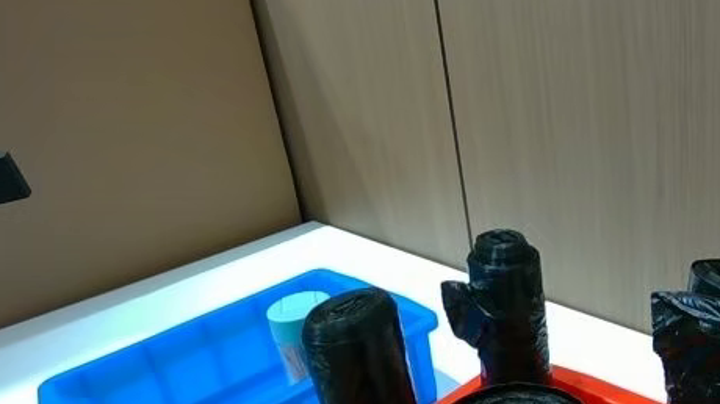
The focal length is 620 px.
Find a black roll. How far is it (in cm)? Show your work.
Pixel: (495, 310)
Edge pixels: (446, 312), (543, 304)
Span in pixels = √((543 - 446)² + (312 - 304)²) = 97 px
Actual span ≈ 5.2 cm
Depth = focal length · actual span / span in pixels = 620 · 5.2 / 97 = 33.2 cm
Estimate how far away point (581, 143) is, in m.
0.518
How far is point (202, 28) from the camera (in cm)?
84.8
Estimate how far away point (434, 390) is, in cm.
47.4
